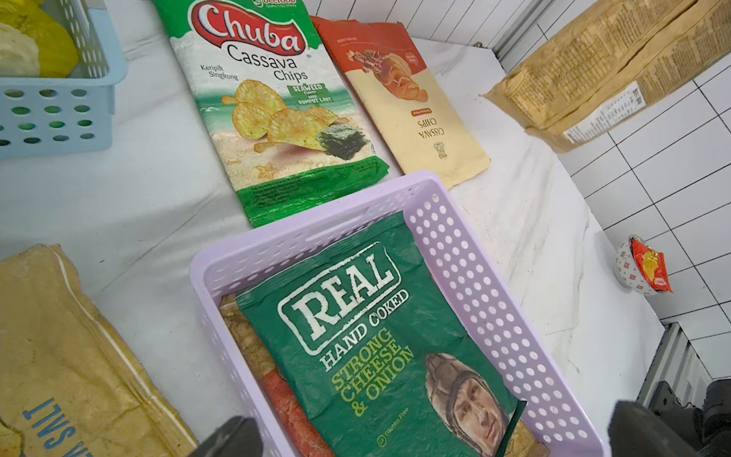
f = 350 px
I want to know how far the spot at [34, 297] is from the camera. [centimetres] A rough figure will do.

25 cm.

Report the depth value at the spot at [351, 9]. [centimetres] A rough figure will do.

56 cm.

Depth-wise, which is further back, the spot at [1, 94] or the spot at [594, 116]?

The spot at [594, 116].

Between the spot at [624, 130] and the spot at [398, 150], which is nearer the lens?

The spot at [398, 150].

